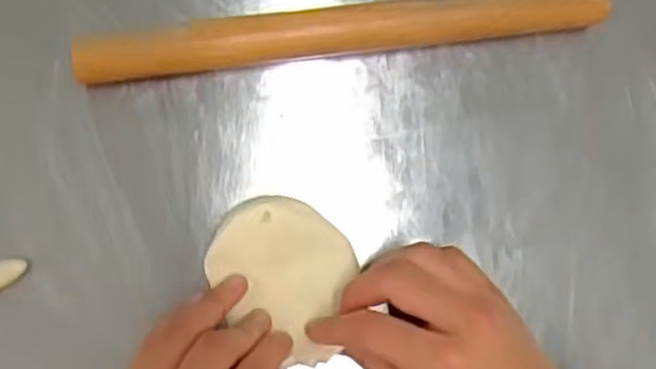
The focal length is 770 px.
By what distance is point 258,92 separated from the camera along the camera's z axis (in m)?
0.432

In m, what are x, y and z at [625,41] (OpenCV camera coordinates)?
(0.180, -0.086, 0.465)

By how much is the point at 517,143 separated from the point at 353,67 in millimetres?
107

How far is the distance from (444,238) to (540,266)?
0.061 meters

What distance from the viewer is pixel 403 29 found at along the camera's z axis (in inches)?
17.34

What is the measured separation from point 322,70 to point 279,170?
6.3 centimetres

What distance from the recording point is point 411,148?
1.459 feet

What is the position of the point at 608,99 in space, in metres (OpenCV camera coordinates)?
(0.170, -0.051, 0.463)

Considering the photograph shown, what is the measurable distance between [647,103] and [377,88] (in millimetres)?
166

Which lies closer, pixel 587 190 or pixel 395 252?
pixel 395 252

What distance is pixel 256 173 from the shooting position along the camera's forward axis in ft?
1.412

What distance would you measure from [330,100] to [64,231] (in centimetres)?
16.2

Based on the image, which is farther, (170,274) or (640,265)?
(640,265)

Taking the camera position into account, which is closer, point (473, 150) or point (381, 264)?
point (381, 264)

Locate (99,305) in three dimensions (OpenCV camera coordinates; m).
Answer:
(-0.122, 0.065, 0.412)

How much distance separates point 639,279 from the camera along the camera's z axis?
0.461m

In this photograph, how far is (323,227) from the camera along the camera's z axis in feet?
1.404

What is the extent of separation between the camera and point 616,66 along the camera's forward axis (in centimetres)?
46.3

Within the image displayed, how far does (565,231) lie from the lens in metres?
0.455

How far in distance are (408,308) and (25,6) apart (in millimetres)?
259

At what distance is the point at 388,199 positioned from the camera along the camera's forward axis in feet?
1.449
